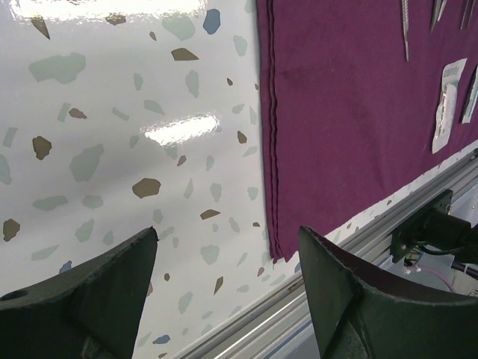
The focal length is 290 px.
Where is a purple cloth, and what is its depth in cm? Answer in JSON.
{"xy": [349, 110], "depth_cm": 29.4}
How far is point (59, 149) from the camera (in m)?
0.159
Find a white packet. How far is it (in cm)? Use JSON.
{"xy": [452, 71], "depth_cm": 41.0}
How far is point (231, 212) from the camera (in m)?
0.249
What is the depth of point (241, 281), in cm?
28.6
